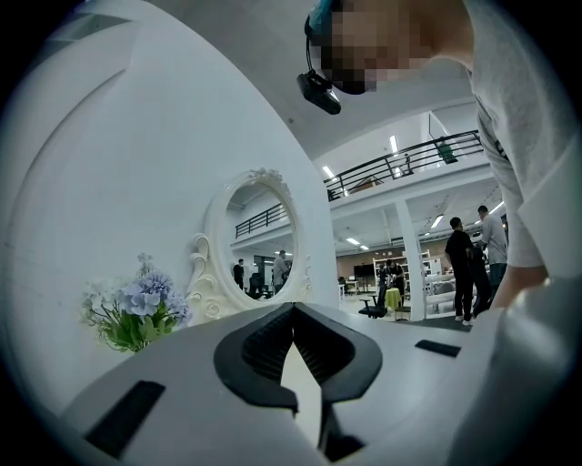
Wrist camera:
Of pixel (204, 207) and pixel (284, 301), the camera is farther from pixel (284, 301).
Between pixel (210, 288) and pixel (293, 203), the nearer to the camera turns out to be pixel (210, 288).
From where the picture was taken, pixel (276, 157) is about 76.1 cm away.
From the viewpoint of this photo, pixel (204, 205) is 41.1 cm away.
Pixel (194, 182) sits 39.1 cm from the camera.
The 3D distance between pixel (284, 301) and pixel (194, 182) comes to 60.1 cm.
